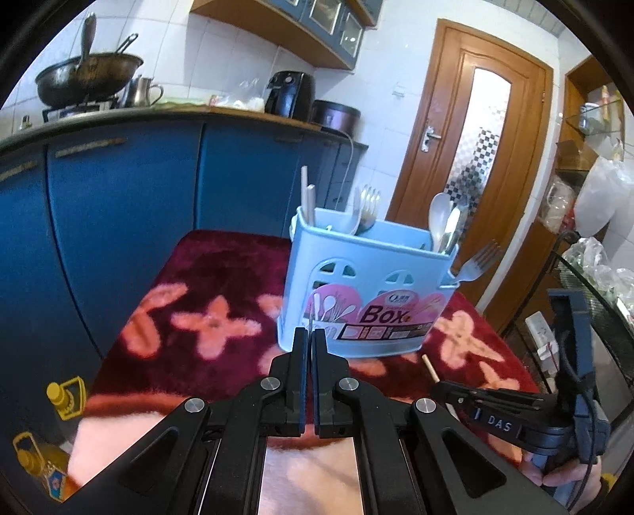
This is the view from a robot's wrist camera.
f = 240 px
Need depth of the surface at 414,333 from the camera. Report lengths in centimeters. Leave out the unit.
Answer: 27.0
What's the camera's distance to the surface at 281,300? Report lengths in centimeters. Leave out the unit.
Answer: 32.7
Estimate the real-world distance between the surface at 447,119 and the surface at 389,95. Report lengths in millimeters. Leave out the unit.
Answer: 408
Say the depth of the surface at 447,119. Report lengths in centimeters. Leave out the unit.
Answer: 113.1
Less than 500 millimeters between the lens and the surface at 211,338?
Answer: Yep.
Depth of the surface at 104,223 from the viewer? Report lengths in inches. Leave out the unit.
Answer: 14.2
